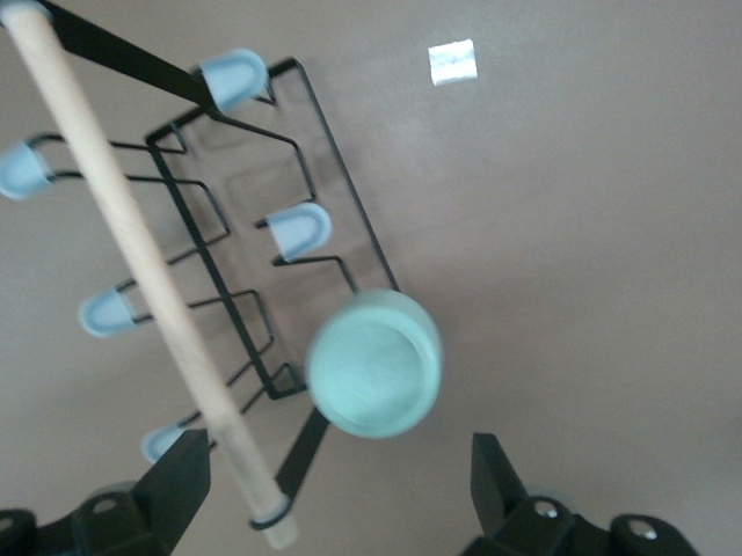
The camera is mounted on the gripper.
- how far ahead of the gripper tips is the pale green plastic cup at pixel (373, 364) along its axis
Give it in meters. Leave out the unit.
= 0.042
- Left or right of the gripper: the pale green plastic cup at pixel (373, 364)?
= right
